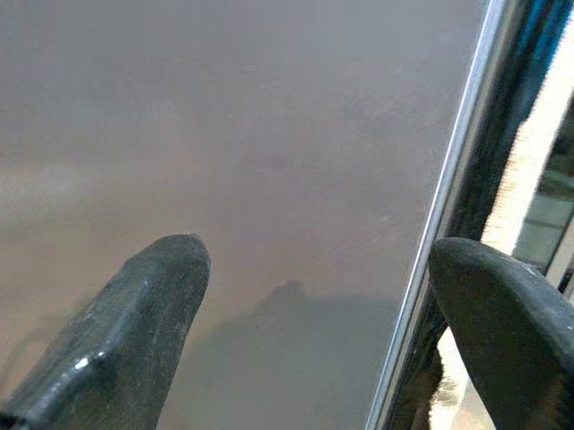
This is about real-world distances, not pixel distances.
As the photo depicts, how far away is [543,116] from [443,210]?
5.3 cm

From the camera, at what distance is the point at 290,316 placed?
0.194 metres

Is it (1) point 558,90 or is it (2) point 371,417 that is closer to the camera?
(1) point 558,90

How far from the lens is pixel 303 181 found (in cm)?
17.0

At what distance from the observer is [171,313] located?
7.4cm

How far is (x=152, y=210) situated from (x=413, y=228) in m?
0.131

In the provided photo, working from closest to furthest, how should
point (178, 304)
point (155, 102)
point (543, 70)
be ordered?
point (178, 304)
point (543, 70)
point (155, 102)

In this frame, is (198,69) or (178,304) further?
(198,69)

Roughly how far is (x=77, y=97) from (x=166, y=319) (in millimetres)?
160

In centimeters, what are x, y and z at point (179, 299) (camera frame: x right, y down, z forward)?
(-2.3, 1.8, 7.9)

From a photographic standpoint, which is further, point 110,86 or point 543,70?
point 110,86

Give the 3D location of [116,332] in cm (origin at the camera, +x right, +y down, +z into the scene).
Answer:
(-2.7, 1.8, 5.7)

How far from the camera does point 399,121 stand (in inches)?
6.04

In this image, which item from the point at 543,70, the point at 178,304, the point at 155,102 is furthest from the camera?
the point at 155,102

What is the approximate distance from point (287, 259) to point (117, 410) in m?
0.129

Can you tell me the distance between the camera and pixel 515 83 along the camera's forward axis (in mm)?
143

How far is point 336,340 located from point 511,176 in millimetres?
115

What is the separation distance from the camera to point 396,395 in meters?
0.194

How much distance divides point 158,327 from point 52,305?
0.211 m

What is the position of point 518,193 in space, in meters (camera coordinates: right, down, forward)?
(0.099, -0.010, 0.155)

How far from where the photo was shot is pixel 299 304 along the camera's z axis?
0.190m

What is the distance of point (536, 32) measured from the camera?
138 mm

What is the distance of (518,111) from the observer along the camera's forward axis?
146 mm
